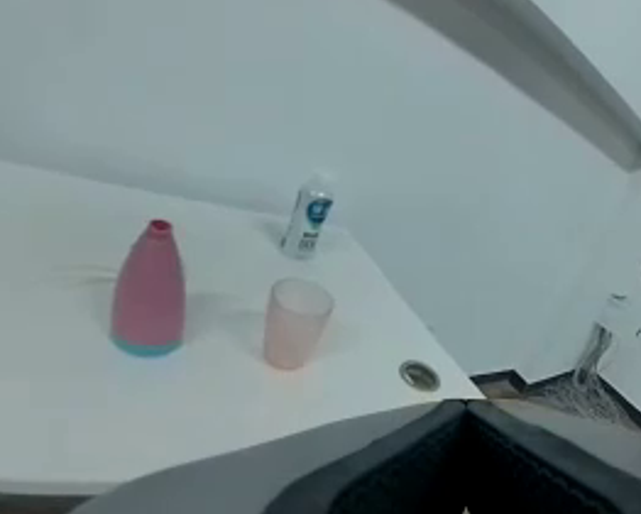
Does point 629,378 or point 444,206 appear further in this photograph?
point 629,378

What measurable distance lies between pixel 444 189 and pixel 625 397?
2053mm

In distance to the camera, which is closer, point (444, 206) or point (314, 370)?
point (314, 370)

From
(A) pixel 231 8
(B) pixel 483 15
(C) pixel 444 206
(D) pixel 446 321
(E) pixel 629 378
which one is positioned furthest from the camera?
(E) pixel 629 378

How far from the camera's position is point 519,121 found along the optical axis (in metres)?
1.002

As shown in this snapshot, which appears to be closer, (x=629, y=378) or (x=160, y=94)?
(x=160, y=94)

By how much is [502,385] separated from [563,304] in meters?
0.569

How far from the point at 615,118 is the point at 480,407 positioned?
163.1 cm

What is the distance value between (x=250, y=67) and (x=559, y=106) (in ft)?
3.243

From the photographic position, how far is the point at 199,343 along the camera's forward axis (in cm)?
50.0

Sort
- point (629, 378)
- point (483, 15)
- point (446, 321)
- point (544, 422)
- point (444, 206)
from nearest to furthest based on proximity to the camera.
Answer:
point (544, 422) → point (483, 15) → point (444, 206) → point (446, 321) → point (629, 378)

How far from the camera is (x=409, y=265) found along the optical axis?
1.179 metres

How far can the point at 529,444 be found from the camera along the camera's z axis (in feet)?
0.248

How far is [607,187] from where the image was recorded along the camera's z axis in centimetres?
131.0

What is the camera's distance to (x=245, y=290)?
0.632 metres

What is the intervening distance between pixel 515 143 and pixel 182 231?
3.230ft

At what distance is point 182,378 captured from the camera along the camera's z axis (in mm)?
445

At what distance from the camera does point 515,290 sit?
144.2 centimetres

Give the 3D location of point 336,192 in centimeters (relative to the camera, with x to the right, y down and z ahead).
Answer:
(3.7, -16.8, 97.2)

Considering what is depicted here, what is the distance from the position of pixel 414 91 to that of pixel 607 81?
0.647m

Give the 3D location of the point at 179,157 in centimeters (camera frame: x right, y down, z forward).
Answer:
(-31.4, -20.8, 82.7)

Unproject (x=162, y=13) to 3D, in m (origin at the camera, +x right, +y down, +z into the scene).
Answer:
(-0.340, -0.454, 0.666)

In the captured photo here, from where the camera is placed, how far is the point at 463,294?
134.4 centimetres
